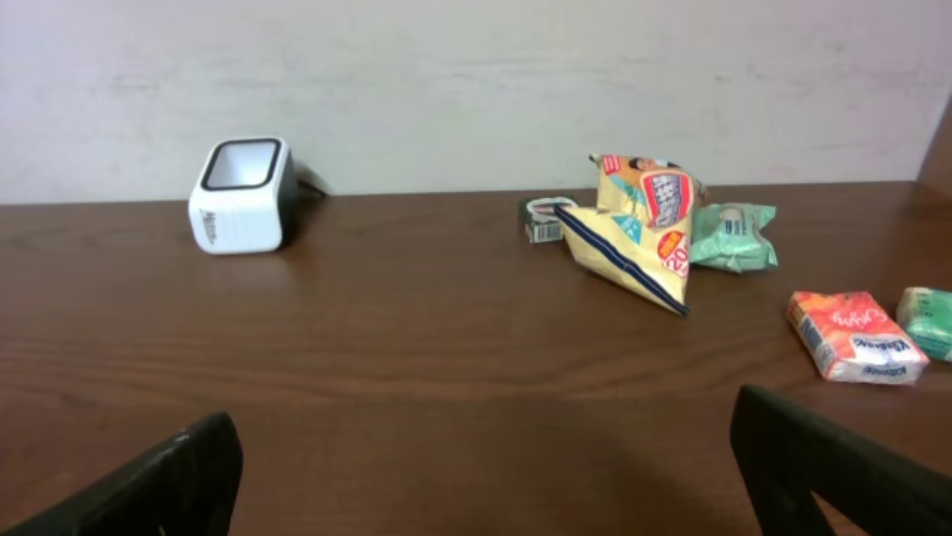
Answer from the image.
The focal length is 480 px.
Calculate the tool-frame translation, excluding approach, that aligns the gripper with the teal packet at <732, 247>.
8.9 inches to the right, 3.5 inches down
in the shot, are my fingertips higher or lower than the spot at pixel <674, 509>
higher
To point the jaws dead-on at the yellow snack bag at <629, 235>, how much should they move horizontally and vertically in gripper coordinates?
5.1 inches to the right, 2.8 inches down
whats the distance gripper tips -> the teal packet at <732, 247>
roughly 15.8 inches
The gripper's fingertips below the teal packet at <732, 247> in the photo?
yes
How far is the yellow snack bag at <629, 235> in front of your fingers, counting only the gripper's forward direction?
roughly 11.9 inches
